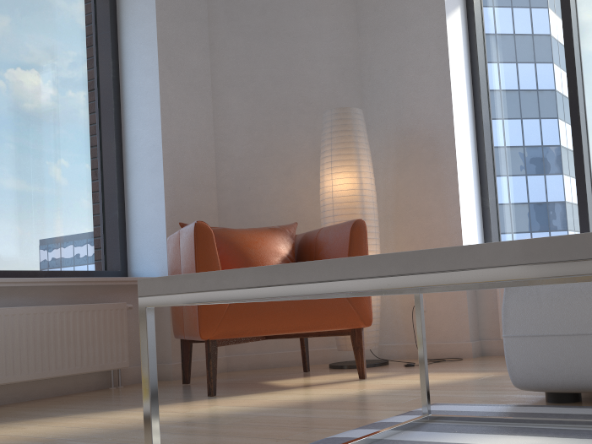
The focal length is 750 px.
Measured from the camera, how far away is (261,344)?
4741 mm

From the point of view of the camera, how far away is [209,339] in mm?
3376

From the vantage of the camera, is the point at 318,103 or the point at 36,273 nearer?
the point at 36,273

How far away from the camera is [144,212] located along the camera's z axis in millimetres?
4541

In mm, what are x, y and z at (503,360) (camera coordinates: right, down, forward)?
(1183, 786, 4175)

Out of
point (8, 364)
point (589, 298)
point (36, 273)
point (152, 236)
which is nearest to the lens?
point (589, 298)

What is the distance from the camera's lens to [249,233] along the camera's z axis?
3.93 meters

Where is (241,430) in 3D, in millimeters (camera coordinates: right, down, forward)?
(-170, 657, 2357)

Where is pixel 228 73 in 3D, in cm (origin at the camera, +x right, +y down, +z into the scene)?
(-43, -96, 492)

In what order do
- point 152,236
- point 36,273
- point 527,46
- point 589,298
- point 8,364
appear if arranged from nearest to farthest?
point 589,298, point 8,364, point 36,273, point 152,236, point 527,46

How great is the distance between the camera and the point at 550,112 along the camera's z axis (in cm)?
472

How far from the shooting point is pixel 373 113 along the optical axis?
497 cm

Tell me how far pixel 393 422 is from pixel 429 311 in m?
2.49

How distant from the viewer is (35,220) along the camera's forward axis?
4.28 metres

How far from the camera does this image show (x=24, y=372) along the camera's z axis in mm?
3640

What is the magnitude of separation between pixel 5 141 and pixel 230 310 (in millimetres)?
1724

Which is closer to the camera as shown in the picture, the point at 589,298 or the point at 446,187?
the point at 589,298

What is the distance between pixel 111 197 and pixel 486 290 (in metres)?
2.36

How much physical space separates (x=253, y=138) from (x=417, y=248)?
50.0 inches

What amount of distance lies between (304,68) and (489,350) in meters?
2.18

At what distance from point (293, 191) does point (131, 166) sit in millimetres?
1021

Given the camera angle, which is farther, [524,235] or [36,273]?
[524,235]

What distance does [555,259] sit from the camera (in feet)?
3.04
